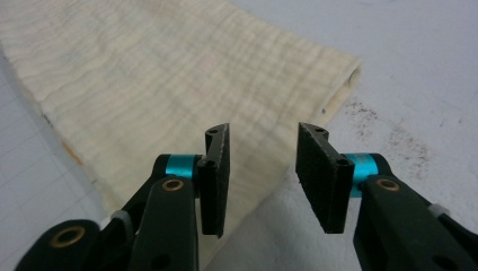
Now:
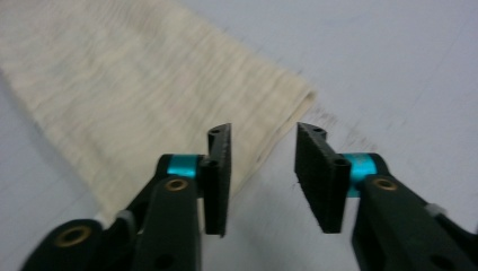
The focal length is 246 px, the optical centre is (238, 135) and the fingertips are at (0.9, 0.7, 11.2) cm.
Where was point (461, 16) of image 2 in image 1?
out of view
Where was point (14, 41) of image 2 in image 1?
[22, 26]
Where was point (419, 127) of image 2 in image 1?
out of view
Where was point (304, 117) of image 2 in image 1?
[340, 111]
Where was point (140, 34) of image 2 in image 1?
[155, 16]
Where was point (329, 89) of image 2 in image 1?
[368, 79]
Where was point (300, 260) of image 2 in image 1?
out of view
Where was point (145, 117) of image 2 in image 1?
[168, 104]
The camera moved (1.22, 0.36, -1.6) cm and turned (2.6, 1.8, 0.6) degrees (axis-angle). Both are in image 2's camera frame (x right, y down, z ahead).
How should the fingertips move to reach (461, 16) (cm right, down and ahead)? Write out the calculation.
Same point in image 1: out of view, so can't triangulate
Estimated depth ≈ 20.9 cm
Right of the camera ≈ 19.1 cm
Down from the camera ≈ -10.1 cm
From the fingertips = (right, down, depth) − fingertips = (19.1, -10.1, 20.9) − (0.9, 0.7, 11.2) = (18.2, -10.8, 9.7) cm
Would the fingertips close on that exact spot? no
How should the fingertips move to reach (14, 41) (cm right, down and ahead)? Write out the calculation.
Same point in image 1: (22, 26)
Lens distortion: small
Without the rotation = (22, 26) rotated by (-2.6, -1.8, -0.6) degrees = (11, 39)
Parallax in x = 11 − 14 = -3 px, too small to triangulate
Estimated depth ≈ 21.6 cm
Right of the camera ≈ -19.9 cm
Down from the camera ≈ -8.3 cm
From the fingertips = (right, down, depth) − fingertips = (-19.9, -8.3, 21.6) − (0.9, 0.7, 11.2) = (-20.8, -9.0, 10.4) cm
Would the fingertips close on that exact spot? no
